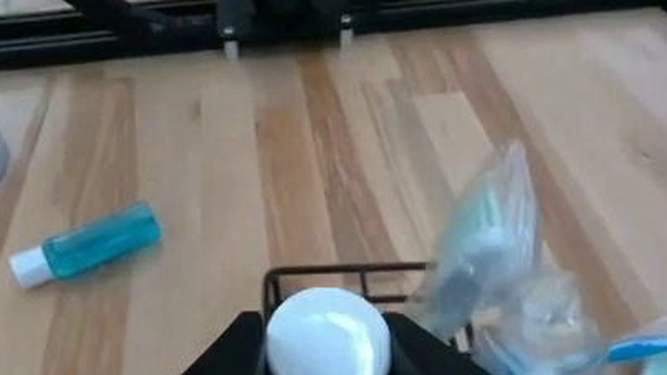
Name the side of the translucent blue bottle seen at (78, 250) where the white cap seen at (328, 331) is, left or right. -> Right.
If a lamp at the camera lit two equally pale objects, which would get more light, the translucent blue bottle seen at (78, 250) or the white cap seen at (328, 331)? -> The white cap.
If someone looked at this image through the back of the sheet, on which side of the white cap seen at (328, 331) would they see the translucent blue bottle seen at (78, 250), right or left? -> Right.
